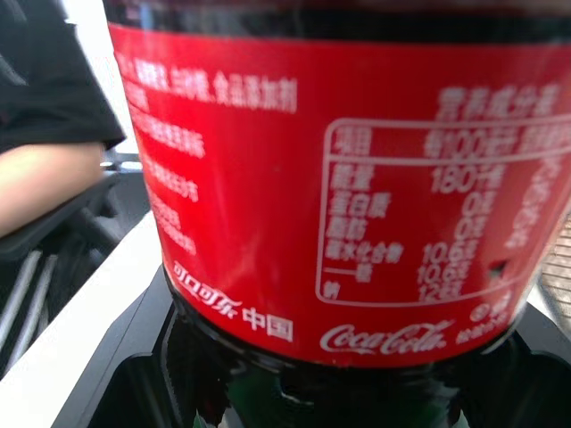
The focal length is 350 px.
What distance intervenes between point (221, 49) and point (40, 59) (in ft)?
1.52

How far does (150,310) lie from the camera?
0.223ft

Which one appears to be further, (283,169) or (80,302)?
(80,302)

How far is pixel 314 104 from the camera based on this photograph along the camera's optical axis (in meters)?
0.04

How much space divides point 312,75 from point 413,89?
11 millimetres

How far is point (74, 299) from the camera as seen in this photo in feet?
0.80

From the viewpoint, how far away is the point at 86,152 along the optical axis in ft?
1.42

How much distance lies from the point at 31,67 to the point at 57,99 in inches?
1.60

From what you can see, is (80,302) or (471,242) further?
(80,302)

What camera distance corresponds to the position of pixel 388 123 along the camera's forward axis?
40 millimetres

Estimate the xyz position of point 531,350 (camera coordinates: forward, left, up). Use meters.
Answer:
(0.060, -0.043, -0.024)

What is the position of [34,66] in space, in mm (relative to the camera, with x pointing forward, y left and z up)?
(385, 277, 166)

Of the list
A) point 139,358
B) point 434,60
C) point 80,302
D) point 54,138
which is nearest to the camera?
point 434,60

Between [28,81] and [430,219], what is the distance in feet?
1.56

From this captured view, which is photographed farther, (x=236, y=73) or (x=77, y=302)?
(x=77, y=302)

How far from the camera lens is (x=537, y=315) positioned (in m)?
0.07

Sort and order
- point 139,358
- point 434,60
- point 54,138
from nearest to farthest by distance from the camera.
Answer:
point 434,60 → point 139,358 → point 54,138

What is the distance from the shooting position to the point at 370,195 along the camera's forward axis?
0.146 ft

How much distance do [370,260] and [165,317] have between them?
0.04 m

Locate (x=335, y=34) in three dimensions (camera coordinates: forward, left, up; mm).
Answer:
(37, -5, 19)

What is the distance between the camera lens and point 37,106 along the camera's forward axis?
1.258ft

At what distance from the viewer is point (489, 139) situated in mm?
42

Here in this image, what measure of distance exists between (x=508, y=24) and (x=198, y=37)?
0.03 m
